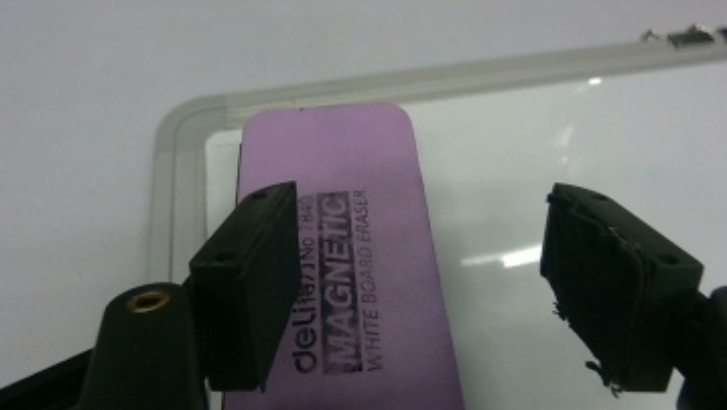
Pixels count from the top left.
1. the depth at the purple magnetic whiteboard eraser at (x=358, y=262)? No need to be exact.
Measured from the camera, the purple magnetic whiteboard eraser at (x=358, y=262) is 0.10 m away.
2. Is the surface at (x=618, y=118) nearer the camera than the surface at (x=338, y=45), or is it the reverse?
In this photo, of the surface at (x=618, y=118) and the surface at (x=338, y=45), the one closer to the camera is the surface at (x=618, y=118).
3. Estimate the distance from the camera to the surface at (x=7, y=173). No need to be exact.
The z-distance from the camera to the surface at (x=7, y=173) is 0.17 m.
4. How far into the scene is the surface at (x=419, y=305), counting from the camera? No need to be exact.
By my estimate, the surface at (x=419, y=305) is 0.10 m from the camera.
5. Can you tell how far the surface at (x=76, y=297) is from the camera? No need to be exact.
Seen from the camera, the surface at (x=76, y=297) lies at a depth of 0.14 m.
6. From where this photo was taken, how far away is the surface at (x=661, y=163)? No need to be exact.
The estimated depth of the surface at (x=661, y=163) from the camera is 0.16 m.
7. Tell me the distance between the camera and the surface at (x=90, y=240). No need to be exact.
Relative to the camera, the surface at (x=90, y=240) sits at a depth of 0.15 m.
